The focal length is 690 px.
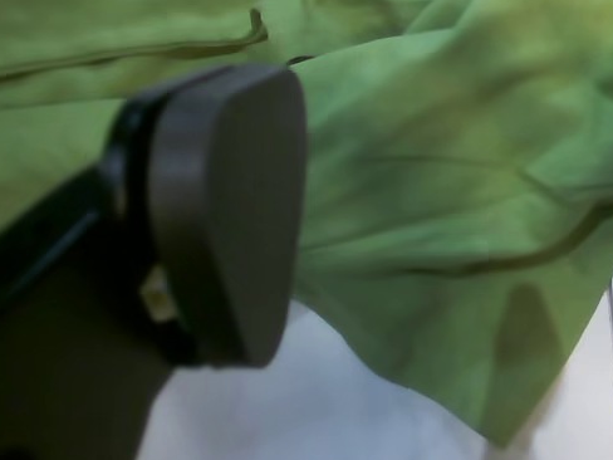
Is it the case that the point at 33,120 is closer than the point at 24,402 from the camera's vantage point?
No

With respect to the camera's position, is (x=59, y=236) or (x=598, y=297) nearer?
(x=59, y=236)

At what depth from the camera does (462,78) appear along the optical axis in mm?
219

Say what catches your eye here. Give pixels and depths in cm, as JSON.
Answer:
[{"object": "t-shirt", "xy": [462, 72], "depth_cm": 21.8}]

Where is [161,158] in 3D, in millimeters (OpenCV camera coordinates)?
(-15, -8, 81)

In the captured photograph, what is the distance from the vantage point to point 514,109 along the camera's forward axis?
22.1 centimetres

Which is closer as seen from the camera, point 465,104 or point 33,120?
point 465,104

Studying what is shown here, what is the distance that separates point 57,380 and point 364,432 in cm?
21.5

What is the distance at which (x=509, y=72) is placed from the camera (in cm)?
21.5

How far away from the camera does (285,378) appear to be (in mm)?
296

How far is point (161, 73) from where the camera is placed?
34.2 cm

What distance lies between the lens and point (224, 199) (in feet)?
0.275

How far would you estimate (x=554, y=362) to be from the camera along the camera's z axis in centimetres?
23.7

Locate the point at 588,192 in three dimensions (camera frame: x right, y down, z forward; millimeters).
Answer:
(91, -12, 211)

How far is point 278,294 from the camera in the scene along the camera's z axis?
100mm

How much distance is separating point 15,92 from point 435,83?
0.247 m

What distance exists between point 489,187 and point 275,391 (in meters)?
0.126

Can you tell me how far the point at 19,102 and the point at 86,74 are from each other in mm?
44
